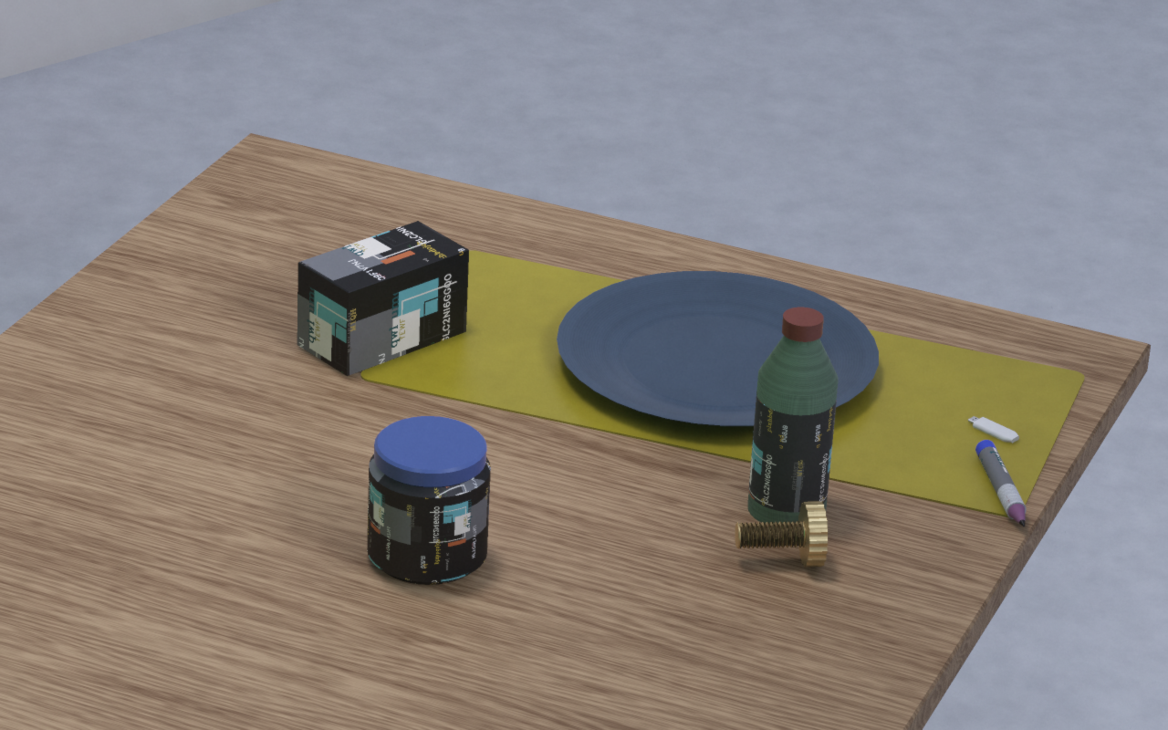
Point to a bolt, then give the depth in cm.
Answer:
[790, 534], 269.8 cm

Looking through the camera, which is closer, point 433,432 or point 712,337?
point 433,432

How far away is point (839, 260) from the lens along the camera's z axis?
5.026 m

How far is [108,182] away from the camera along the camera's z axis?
512.9 cm

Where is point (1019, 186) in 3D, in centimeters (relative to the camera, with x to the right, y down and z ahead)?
(62.2, -25.5, 525.6)

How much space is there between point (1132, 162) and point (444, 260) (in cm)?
257.0

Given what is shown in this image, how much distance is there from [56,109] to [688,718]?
9.780 feet

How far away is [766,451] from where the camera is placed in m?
2.734

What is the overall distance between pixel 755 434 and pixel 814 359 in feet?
0.266

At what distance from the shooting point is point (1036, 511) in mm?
2797

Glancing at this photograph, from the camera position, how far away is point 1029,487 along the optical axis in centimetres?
282.4

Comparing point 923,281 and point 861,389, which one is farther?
point 923,281

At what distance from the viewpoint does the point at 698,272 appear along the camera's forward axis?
307.4 centimetres

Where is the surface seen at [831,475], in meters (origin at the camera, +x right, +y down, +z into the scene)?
(0.190, 0.085, 2.825)

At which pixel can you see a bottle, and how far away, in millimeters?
(793, 422), 2712 millimeters

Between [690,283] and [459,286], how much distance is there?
21.0 centimetres

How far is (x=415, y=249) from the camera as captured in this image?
2.957m

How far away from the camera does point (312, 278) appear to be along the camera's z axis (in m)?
2.921

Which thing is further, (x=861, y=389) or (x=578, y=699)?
(x=861, y=389)
